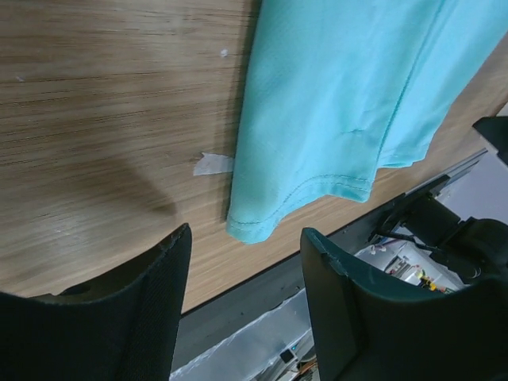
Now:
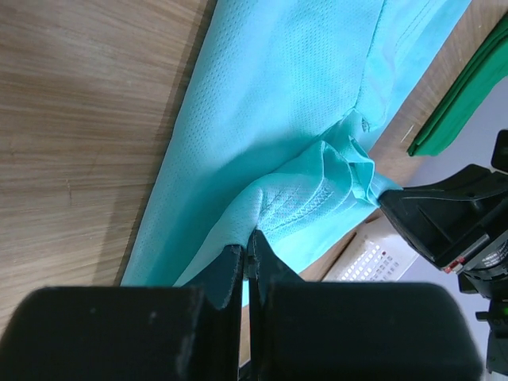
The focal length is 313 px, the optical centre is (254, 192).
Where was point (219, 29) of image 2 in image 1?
moved
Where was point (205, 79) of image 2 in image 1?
moved
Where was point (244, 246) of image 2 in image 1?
on the gripper
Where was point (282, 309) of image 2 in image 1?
on the gripper
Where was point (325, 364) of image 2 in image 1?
on the gripper
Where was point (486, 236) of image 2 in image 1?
out of view
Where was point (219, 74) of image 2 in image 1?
moved
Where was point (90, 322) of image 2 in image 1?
on the gripper
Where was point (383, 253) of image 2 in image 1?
out of view
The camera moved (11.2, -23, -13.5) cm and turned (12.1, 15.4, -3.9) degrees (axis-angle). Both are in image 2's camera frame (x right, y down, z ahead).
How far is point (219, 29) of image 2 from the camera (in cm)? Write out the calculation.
Same point in image 1: it moved, so can't triangulate
Depth ~ 10.7 cm
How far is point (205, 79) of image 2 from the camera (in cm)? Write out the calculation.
Same point in image 1: it moved, so can't triangulate
Depth ~ 11.4 cm
